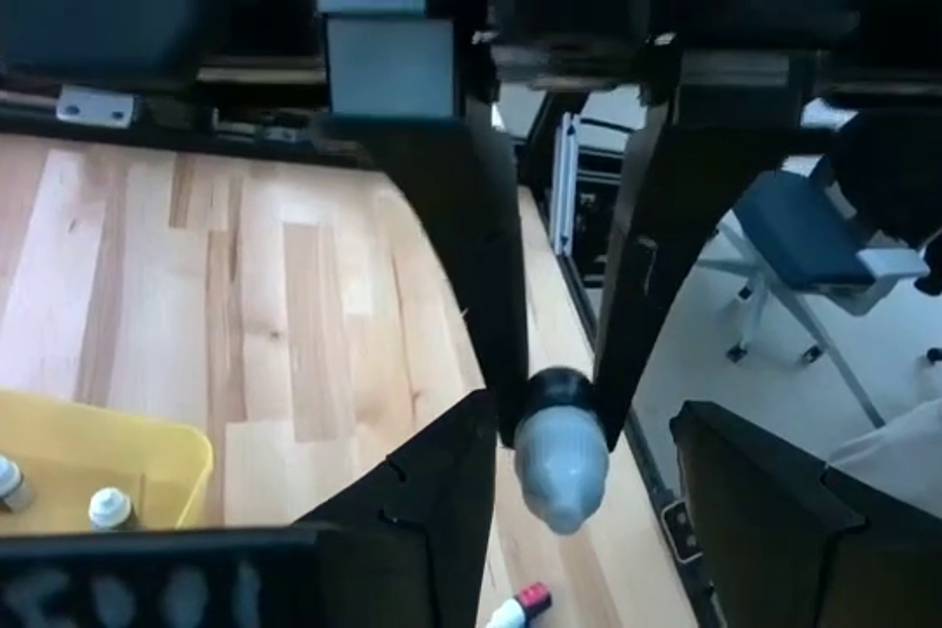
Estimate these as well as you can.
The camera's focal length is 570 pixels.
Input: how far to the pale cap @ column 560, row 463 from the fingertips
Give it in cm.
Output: 1.5 cm
